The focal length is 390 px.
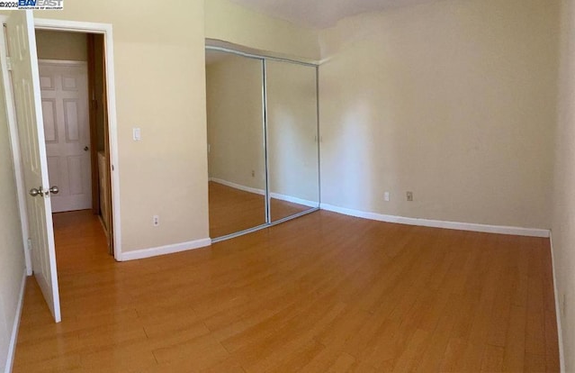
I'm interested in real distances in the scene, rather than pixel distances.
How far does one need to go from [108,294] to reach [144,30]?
7.85 ft

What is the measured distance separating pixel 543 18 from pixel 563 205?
2690 mm

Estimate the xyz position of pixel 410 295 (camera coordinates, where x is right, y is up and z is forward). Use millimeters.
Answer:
(949, -841, 3027)

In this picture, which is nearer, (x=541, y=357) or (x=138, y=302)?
(x=541, y=357)

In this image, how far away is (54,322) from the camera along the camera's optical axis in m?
2.66

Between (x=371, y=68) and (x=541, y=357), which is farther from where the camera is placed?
(x=371, y=68)

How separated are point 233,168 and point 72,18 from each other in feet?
7.46

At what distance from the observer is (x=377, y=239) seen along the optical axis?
455cm

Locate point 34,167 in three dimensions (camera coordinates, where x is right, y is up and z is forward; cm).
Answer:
(-177, 14, 276)

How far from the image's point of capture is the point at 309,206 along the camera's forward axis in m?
5.99

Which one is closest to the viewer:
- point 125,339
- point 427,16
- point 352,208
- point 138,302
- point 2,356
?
point 2,356

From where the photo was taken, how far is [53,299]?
2652 mm

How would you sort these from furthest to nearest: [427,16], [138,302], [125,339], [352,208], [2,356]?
1. [352,208]
2. [427,16]
3. [138,302]
4. [125,339]
5. [2,356]

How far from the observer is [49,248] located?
8.46 ft

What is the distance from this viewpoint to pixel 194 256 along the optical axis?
13.1ft

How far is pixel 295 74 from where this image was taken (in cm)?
555

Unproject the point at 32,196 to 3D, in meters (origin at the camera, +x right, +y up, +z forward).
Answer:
(-1.89, -0.08, 2.91)

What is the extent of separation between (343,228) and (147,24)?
3.18 metres

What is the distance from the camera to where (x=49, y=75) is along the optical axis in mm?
5709

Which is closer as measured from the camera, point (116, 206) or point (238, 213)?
point (116, 206)

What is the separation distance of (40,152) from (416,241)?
3.66 m

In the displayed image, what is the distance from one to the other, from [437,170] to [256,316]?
319cm

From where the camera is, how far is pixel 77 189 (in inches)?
239
